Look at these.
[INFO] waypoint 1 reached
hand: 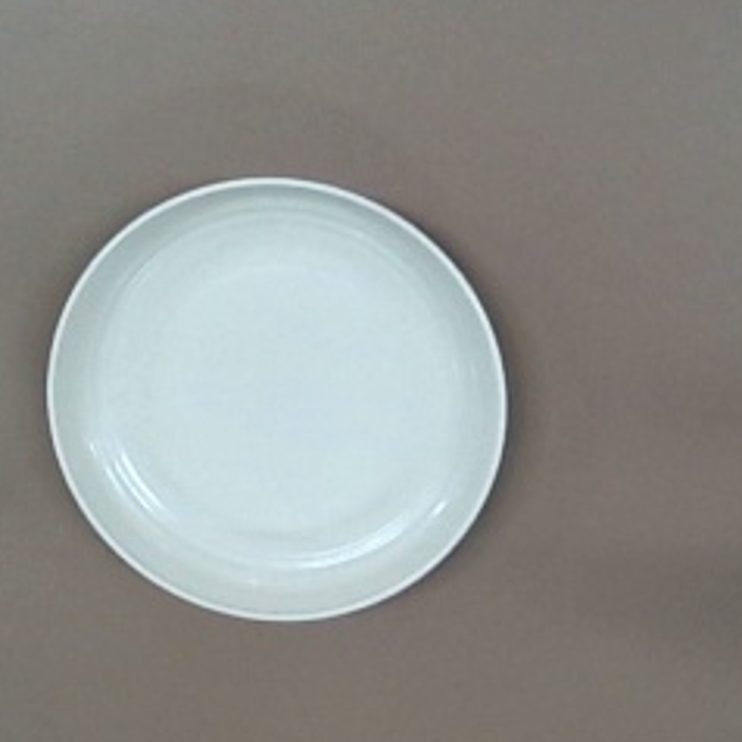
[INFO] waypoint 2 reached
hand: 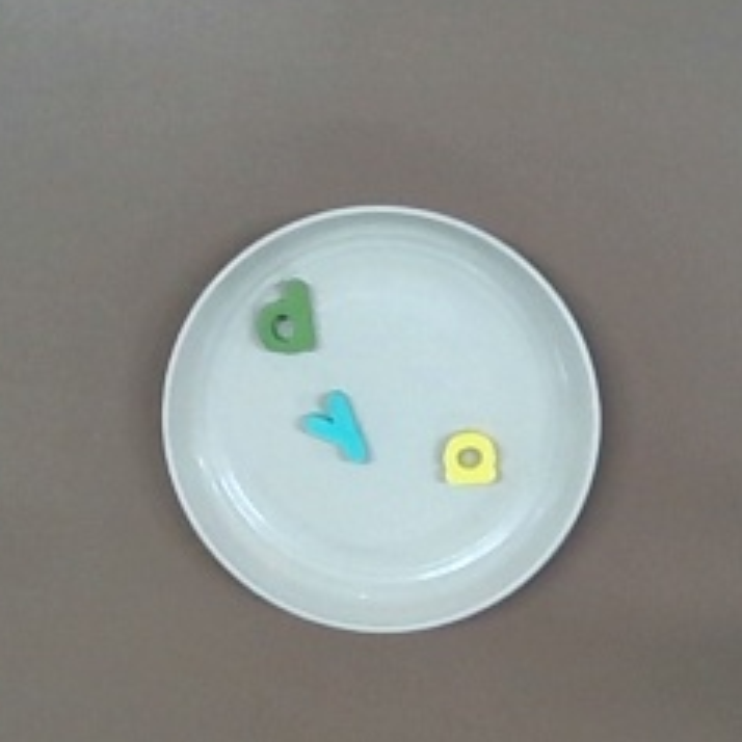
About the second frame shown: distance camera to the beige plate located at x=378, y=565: 581 mm
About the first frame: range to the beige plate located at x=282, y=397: 540 mm
